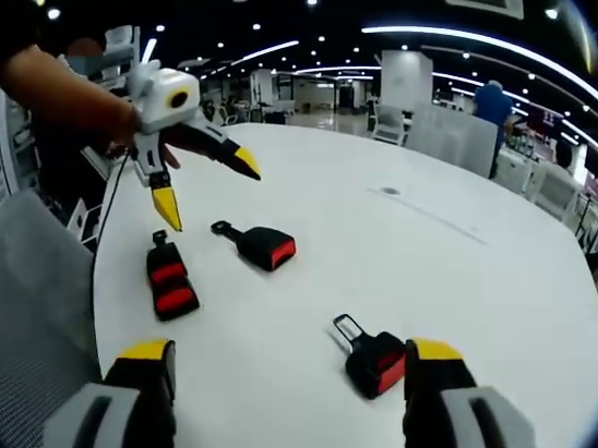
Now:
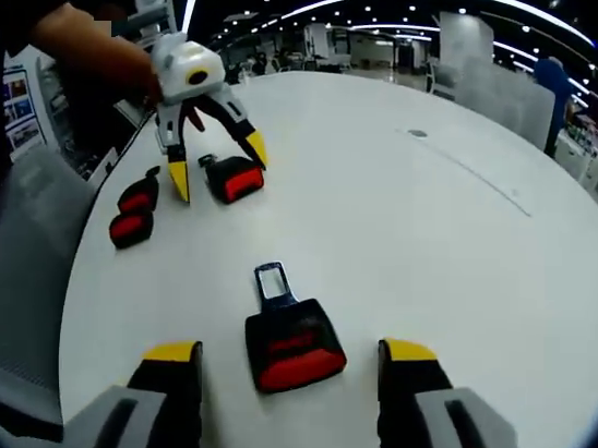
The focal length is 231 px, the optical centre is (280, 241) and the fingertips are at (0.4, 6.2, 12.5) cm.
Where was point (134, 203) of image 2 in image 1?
[167, 273]
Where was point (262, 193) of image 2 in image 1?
[294, 259]
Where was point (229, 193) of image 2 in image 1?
[272, 263]
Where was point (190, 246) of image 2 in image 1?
[252, 312]
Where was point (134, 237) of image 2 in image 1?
[184, 308]
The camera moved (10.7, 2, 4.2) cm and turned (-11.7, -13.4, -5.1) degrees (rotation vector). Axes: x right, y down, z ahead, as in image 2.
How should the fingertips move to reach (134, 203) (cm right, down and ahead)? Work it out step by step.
In image 1: (167, 273)
Lens distortion: too large to triangulate
Depth ~ 24.4 cm
Right of the camera ~ -18.2 cm
Down from the camera ~ -4.7 cm
From the fingertips = (right, down, depth) - fingertips = (-18.2, -4.7, 24.4) - (0.4, 6.2, 12.5) = (-18.6, -10.9, 11.9) cm
Would the fingertips close on that exact spot? no
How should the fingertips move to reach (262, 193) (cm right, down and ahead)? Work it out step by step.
In image 1: (294, 259)
Lens distortion: small
Without the rotation = (294, 259) rotated by (11.7, 13.4, 5.1) degrees = (351, 215)
Parallax in x = 351 - 262 = 89 px
Pixels from centre = 351 - 280 = 71 px
Depth = (focal length * move right - pixels from centre * move ahead) / parallax = (231 * 10.7 - 71 * 4.2) / 89 = (2471.7 - 298.2) / 89 = 2173.5 / 89 = 24.4 cm
Right of the camera = (x - centre x) * depth / focal length = (262 - 280) * 24.4 / 231 = -1.9 cm
Down from the camera = (y - centre y) * depth / focal length = (193 - 241) * 24.4 / 231 = -5.1 cm
From the fingertips = (right, down, depth) - fingertips = (-1.9, -5.1, 24.4) - (0.4, 6.2, 12.5) = (-2.3, -11.3, 11.9) cm
Would the fingertips close on that exact spot? no
